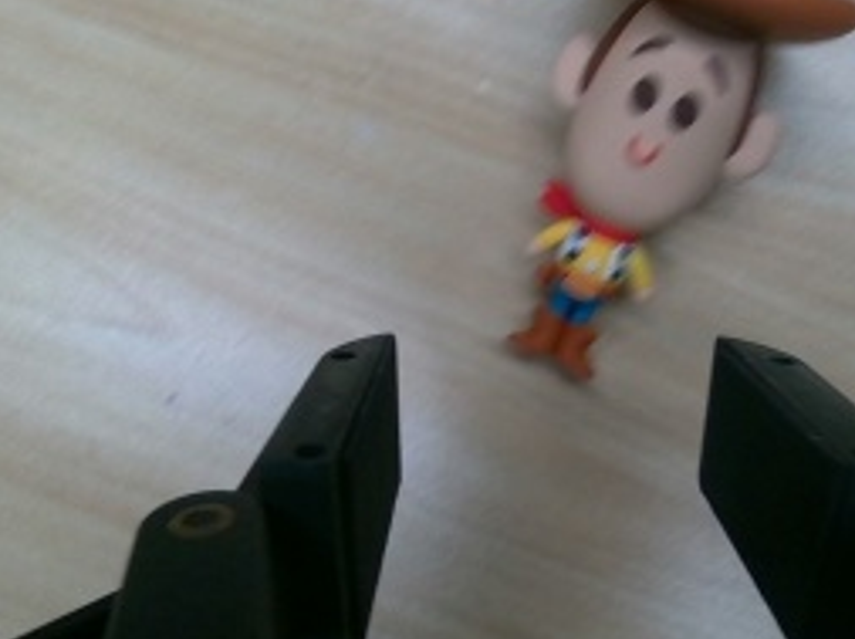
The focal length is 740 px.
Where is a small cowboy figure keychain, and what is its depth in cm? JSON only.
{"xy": [660, 82], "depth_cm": 10.4}
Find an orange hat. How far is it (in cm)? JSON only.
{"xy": [789, 11], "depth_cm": 10.0}
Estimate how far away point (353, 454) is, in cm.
7.8
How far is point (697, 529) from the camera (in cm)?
13.9
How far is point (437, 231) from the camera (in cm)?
13.4
